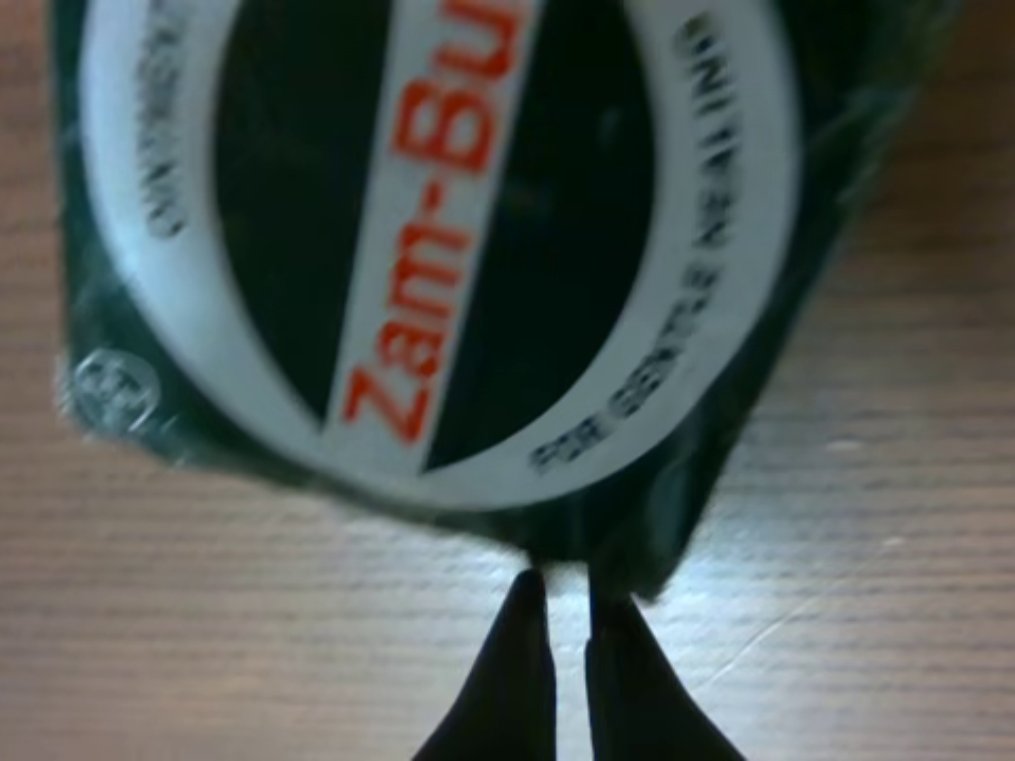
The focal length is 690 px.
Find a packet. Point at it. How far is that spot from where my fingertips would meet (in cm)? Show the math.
Where the fingertips would meet: at (548, 628), depth ≈ 9.5 cm
Packet: at (455, 220), depth ≈ 5.7 cm
Ahead = object depth - fingertip depth = 5.7 - 9.5 = -3.8 cm
Right of the fingertips ≈ -0.8 cm
Down from the fingertips ≈ -4.8 cm
Total distance = sqrt(ahead^2 + right^2 + down^2) = sqrt((-3.8)^2 + (-0.8)^2 + (-4.8)^2) = 6.2 cm
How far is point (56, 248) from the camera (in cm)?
8.5
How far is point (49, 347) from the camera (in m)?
0.091
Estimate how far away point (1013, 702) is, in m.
0.106
